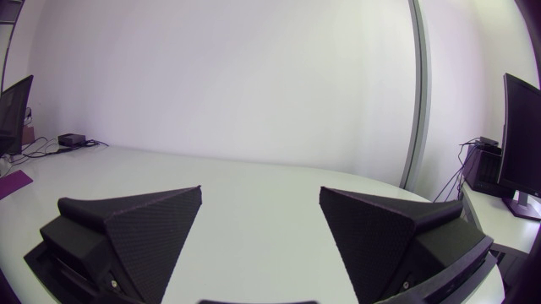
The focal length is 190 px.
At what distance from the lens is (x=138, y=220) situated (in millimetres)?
53

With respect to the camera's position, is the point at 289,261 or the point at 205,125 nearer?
the point at 289,261

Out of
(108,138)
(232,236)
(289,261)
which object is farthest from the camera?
(108,138)

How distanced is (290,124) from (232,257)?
22.82 inches

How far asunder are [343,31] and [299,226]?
0.767 metres

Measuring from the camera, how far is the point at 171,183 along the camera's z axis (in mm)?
518

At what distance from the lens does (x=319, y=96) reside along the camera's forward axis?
740mm

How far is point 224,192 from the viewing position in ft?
1.662

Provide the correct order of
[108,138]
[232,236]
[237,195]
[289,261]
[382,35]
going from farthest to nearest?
[108,138]
[382,35]
[237,195]
[232,236]
[289,261]

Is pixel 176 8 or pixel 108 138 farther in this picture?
pixel 108 138

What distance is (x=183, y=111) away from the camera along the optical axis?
2.530ft

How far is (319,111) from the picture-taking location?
2.468 feet

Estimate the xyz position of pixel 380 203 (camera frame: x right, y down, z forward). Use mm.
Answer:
(46, 24, 62)

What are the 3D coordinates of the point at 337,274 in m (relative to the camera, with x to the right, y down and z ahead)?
(0.118, 0.211, 0.236)

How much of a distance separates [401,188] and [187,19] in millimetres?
1136

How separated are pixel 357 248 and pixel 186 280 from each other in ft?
0.847

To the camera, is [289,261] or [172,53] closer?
[289,261]

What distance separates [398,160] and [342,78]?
0.495 metres

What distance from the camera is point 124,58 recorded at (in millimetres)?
721

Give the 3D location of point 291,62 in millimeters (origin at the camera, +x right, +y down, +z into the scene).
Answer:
(110, -316, 717)

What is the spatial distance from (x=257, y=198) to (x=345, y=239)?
432 mm

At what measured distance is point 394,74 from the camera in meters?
0.698

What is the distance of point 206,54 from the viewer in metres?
0.718
